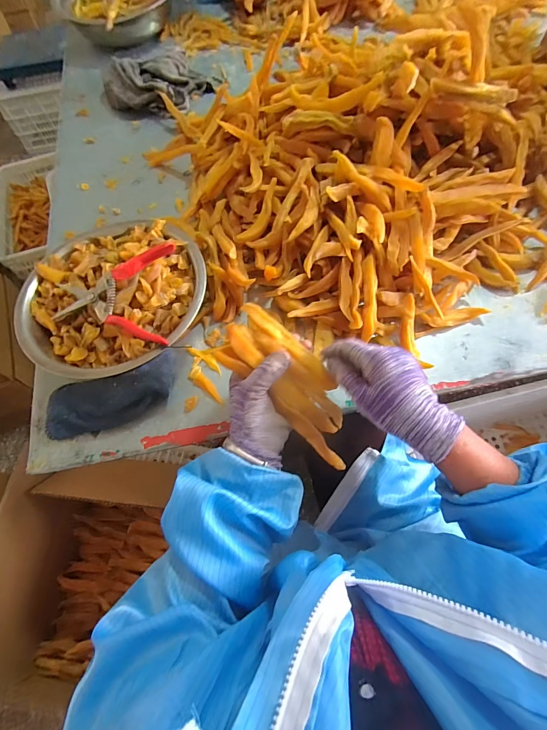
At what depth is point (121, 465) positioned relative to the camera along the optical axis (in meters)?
0.853

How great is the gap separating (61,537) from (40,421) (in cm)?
40.6

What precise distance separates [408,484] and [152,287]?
45.9cm

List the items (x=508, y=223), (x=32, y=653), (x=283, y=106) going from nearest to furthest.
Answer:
(x=508, y=223) < (x=283, y=106) < (x=32, y=653)

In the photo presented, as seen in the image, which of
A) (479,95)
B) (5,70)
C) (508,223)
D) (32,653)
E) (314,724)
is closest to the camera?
(314,724)

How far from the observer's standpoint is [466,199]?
486 millimetres

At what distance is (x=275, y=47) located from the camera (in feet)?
1.979

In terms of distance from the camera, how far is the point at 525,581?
8.89 inches

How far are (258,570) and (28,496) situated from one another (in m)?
0.544

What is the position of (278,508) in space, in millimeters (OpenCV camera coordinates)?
(5, 155, 378)

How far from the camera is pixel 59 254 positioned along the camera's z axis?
526 millimetres

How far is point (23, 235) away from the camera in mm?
1456

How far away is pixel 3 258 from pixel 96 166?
87.9 cm

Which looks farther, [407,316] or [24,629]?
[24,629]

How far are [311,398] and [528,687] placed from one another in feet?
0.930

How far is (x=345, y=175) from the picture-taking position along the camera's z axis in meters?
0.501

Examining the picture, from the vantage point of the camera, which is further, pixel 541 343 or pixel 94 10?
pixel 94 10

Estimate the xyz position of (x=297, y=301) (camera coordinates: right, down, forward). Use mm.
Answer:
(35, -91, 502)

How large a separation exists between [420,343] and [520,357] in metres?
0.134

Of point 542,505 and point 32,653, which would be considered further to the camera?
point 32,653

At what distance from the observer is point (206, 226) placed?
585 millimetres

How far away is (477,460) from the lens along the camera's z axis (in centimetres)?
33.3

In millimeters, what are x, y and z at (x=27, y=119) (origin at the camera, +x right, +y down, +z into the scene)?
(-1352, -1345, 1913)
